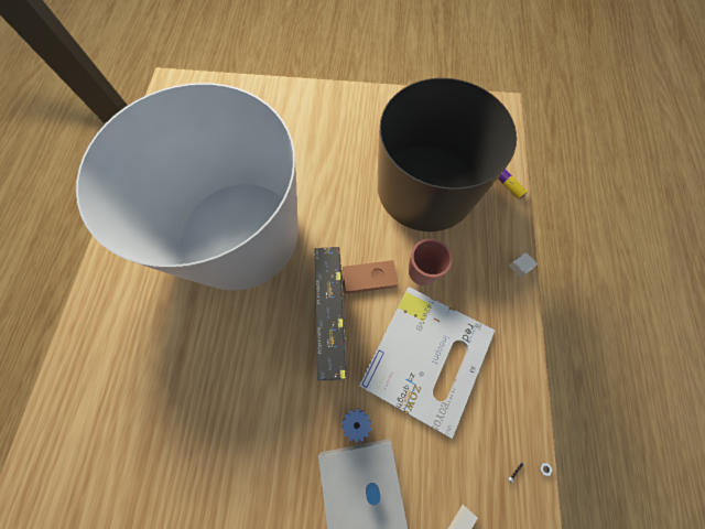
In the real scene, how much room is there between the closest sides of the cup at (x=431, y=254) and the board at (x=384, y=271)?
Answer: About 19mm.
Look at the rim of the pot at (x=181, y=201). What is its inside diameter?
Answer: About 229mm.
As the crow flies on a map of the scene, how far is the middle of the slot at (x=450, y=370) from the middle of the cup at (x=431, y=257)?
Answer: About 146mm.
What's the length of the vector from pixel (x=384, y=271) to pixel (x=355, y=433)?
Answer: About 221mm.
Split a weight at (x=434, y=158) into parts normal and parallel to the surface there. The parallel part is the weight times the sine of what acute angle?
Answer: About 0 deg.
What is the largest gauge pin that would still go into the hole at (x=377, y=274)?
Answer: About 20mm.
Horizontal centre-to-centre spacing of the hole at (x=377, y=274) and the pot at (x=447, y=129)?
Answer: About 180mm.
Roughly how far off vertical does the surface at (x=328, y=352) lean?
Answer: About 90 deg.
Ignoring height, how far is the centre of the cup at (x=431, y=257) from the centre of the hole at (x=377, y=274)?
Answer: About 70mm.
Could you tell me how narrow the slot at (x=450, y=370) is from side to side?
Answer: About 24mm.
